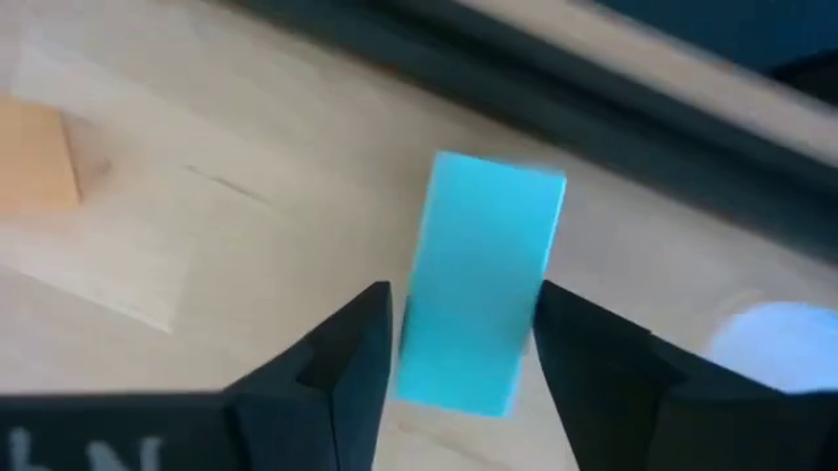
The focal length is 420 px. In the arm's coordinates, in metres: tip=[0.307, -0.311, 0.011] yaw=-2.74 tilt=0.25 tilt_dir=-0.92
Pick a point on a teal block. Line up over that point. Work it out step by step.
Teal block: at (492, 207)
Going straight down, the gripper lands at: (458, 306)
Gap right in the image ≈ 0.007 m
Gap up in the image ≈ 0.026 m
Image right, in the arm's axes = (cos(yaw), sin(yaw)) = (cos(-2.74), sin(-2.74)) = (-0.920, -0.391)
Image up, in the arm's axes = (-sin(yaw), cos(yaw)) = (0.391, -0.920)
Move = gap right × image right + gap up × image up = 0.007 × (-0.920, -0.391) + 0.026 × (0.391, -0.920) = (0.004, -0.027) m
Goal = tip + move = (0.307, -0.311) + (0.004, -0.027) = (0.311, -0.338) m
Length of the move = √(0.004² + (-0.027)²) = 0.027 m
Lined up before moving (within 0.02 m)? 0.027 ≥ 0.02, so no
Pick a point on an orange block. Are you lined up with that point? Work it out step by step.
Orange block: at (39, 190)
Going straight down, the gripper lands at: (458, 306)
Gap right in the image ≈ -0.131 m
Gap up in the image ≈ 0.029 m
Image right, in the arm's axes = (cos(yaw), sin(yaw)) = (cos(-2.74), sin(-2.74)) = (-0.920, -0.391)
Image up, in the arm's axes = (-sin(yaw), cos(yaw)) = (0.391, -0.920)
Move = gap right × image right + gap up × image up = -0.131 × (-0.920, -0.391) + 0.029 × (0.391, -0.920) = (0.132, 0.025) m
Goal = tip + move = (0.307, -0.311) + (0.132, 0.025) = (0.439, -0.286) m
Length of the move = √(0.132² + 0.025²) = 0.134 m
Lined up (within 0.02 m)? 0.134 ≥ 0.02, so no
